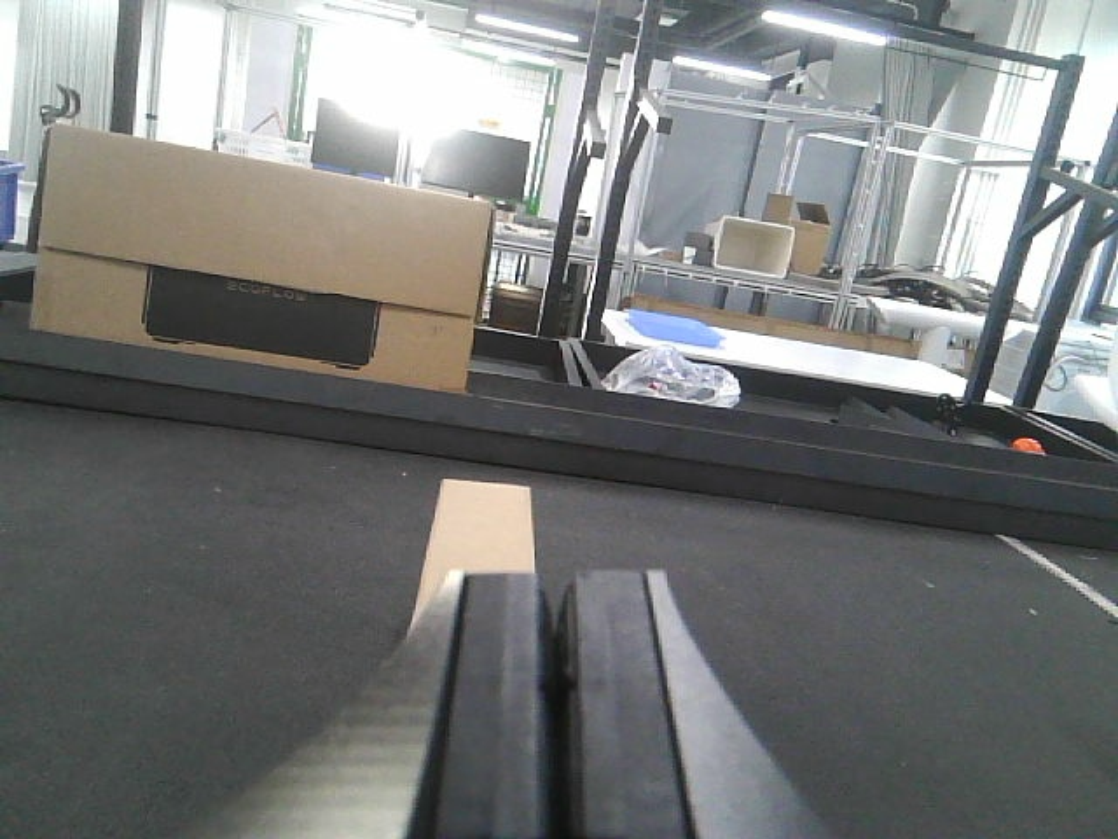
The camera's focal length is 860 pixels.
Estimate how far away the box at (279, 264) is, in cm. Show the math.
Physical span ≈ 46.9 cm
Edge pixels: (40, 225), (478, 298)
Apparent span = √((478 - 40)² + (298 - 225)²) = 444 px
Depth = focal length · physical span / apparent span = 860 · 46.9 / 444 = 90.8 cm
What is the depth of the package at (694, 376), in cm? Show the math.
Physical span ≈ 25.0 cm
Edge pixels: (619, 365), (738, 383)
Apparent span = √((738 - 619)² + (383 - 365)²) = 120 px
Depth = focal length · physical span / apparent span = 860 · 25.0 / 120 = 179.2 cm
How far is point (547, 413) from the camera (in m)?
0.984
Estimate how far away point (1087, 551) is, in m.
1.062
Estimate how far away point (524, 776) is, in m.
0.079
